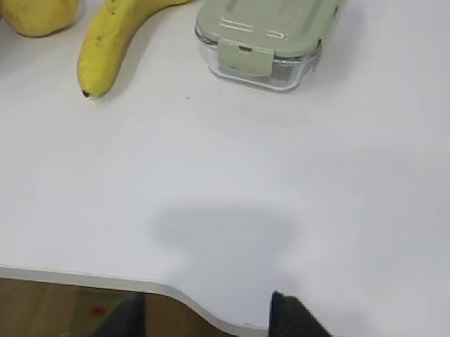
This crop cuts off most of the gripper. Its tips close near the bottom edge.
fingertips → the pear at pixel x=35, y=17 (millimeters):
427
the banana at pixel x=119, y=17 up/down from approach axis (gripper frame) (millimeters):
56 up
jaw tips to the banana at pixel x=119, y=17 forward along the gripper's pointing direction (millimeters):
378
